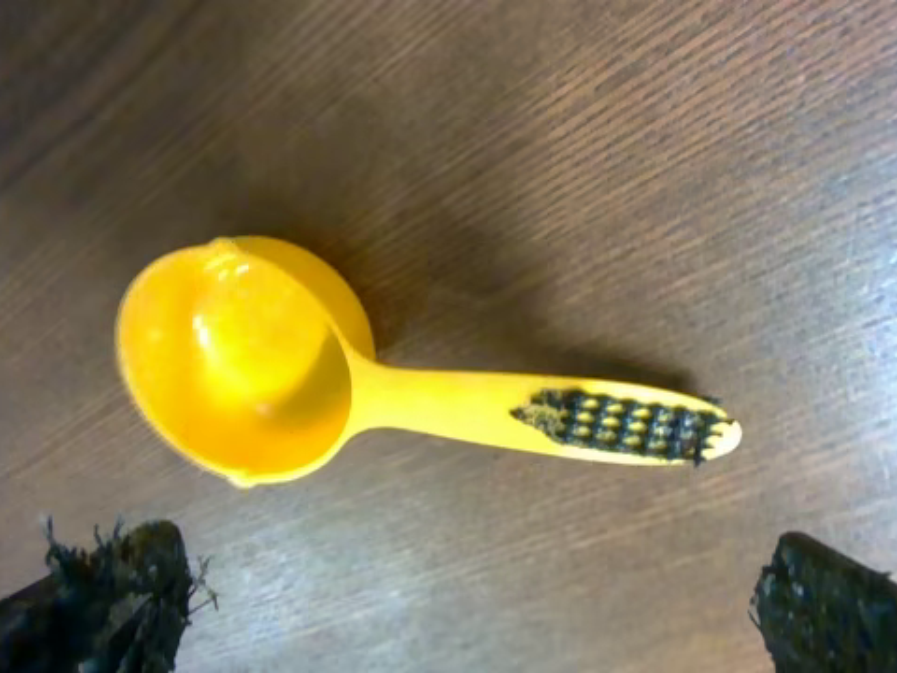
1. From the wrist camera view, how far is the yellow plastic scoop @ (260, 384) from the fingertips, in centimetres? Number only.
10.4
